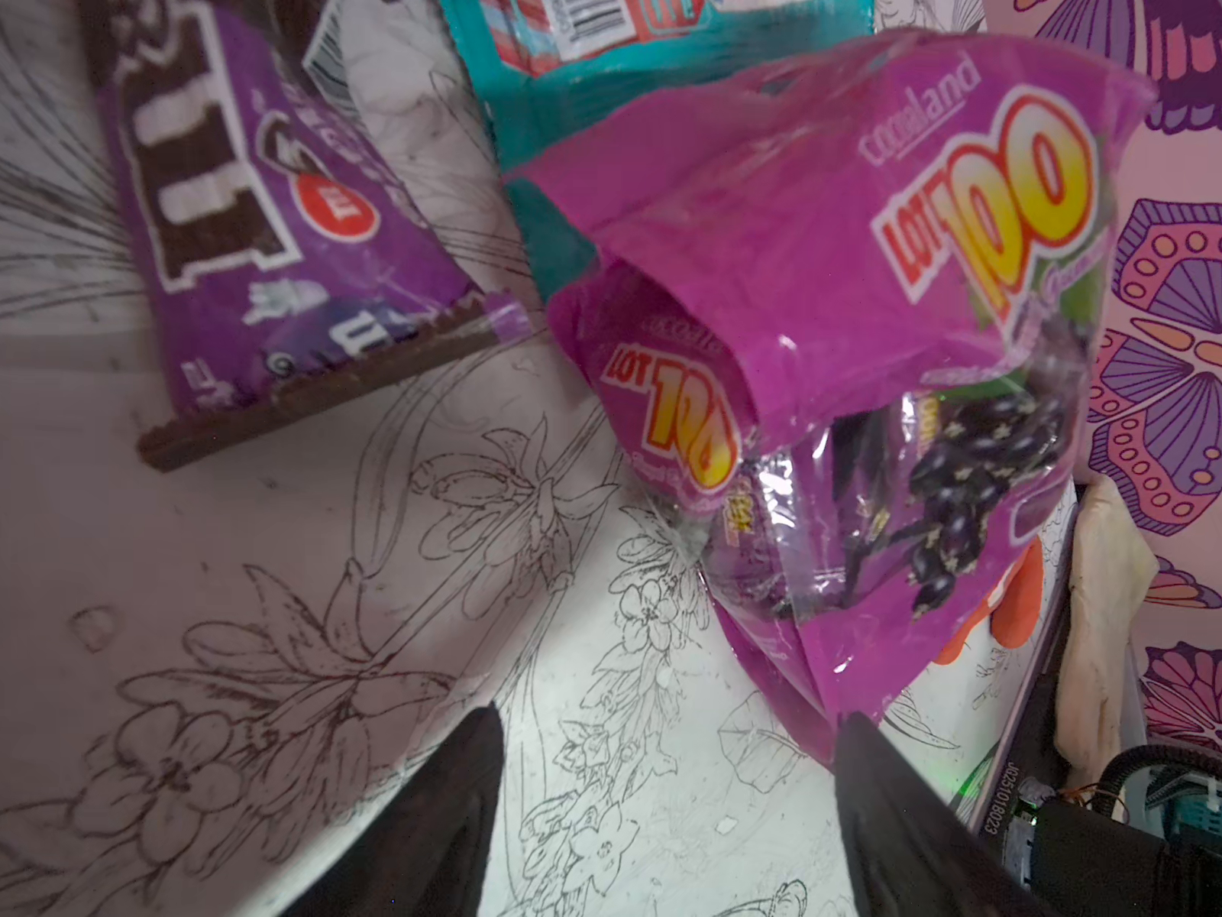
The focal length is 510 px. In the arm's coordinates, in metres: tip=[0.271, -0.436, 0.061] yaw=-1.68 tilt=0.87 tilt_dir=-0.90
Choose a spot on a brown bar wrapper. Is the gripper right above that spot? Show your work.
Brown bar wrapper: pixel (262, 223)
Going straight down, the gripper lands at: (553, 676)
Gap right in the picture ≈ -0.064 m
Gap up in the picture ≈ 0.078 m
Picture right, in the arm's axes = (cos(yaw), sin(yaw)) = (cos(-1.68), sin(-1.68)) = (-0.109, -0.994)
Picture up, in the arm's axes = (-sin(yaw), cos(yaw)) = (0.994, -0.109)
Move = gap right * picture right + gap up * picture up = -0.064 * (-0.109, -0.994) + 0.078 * (0.994, -0.109) = (0.085, 0.055) m
New position = tip + move = (0.271, -0.436) + (0.085, 0.055) = (0.356, -0.381) m
Length of the move = sqrt(0.085^2 + 0.055^2) = 0.101 m
Lined up (within 0.02 m)? 0.101 >= 0.02, so no
